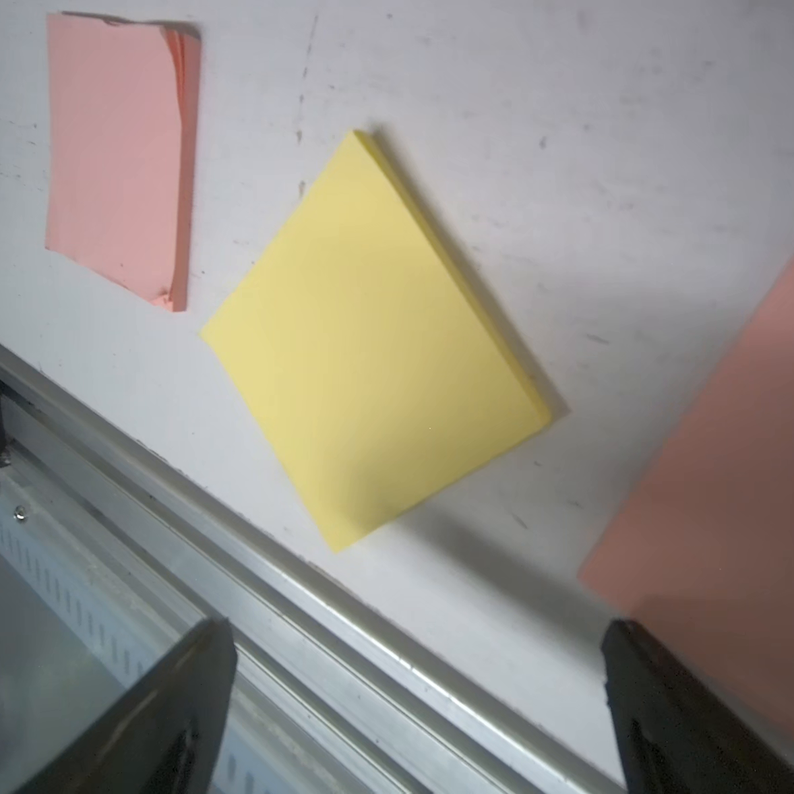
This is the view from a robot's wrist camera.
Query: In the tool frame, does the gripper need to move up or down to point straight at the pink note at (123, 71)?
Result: It's up in the gripper's frame.
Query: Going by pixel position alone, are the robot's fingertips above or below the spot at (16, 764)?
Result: The robot's fingertips appear above the spot at (16, 764) in the image.
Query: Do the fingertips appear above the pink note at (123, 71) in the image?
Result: No.
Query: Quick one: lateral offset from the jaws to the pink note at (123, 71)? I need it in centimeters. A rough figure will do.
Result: 9 cm to the left, approximately.
